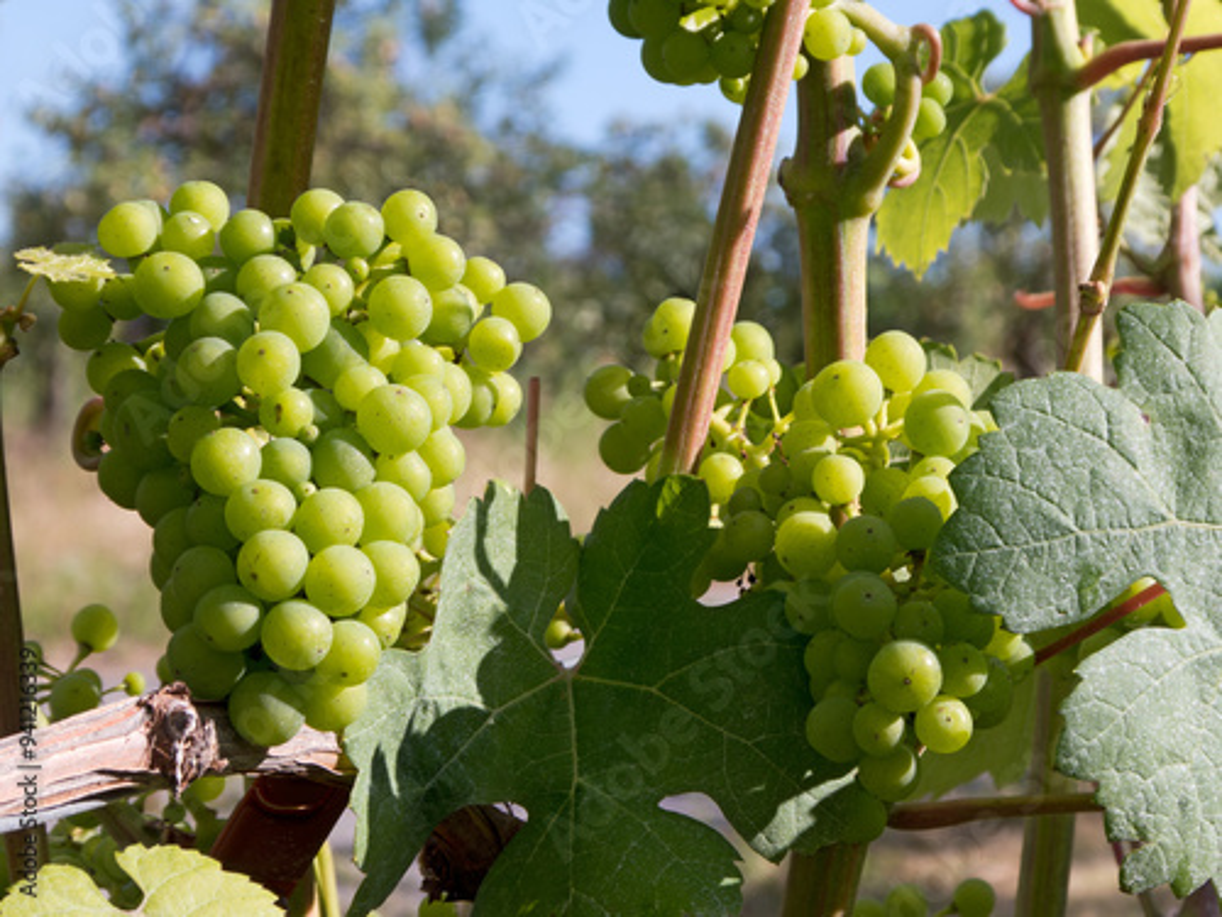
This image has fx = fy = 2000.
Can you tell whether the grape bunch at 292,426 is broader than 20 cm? No.
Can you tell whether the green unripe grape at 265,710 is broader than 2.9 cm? No.
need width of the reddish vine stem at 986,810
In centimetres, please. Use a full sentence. A grasp on the reddish vine stem at 986,810 requires a jaw opening of about 0.5 cm.
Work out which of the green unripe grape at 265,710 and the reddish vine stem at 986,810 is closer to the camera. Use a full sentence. Between the green unripe grape at 265,710 and the reddish vine stem at 986,810, the lens is nearest to the green unripe grape.
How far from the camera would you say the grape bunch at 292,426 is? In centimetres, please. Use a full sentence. The grape bunch at 292,426 has a depth from the camera of 40.5 cm.
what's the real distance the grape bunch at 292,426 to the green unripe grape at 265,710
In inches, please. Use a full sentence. Measured in 3D, the distance from the grape bunch at 292,426 to the green unripe grape at 265,710 is 2.3 in.
